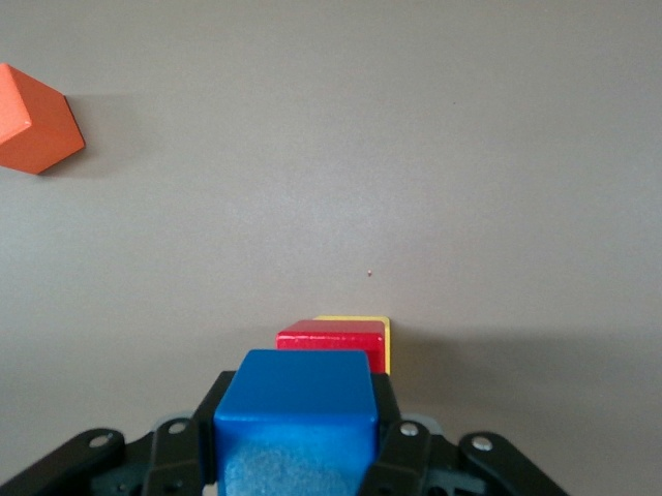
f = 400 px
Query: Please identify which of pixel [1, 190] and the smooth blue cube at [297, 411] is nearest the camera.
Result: The smooth blue cube at [297, 411].
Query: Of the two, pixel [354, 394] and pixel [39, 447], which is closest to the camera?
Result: Pixel [354, 394].
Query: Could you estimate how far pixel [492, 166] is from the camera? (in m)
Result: 0.270 m.
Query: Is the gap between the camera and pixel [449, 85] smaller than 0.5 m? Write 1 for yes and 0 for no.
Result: 1
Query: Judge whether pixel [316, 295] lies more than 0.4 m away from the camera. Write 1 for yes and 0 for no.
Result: 0
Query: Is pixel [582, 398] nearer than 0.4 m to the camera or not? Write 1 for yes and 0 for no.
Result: 1
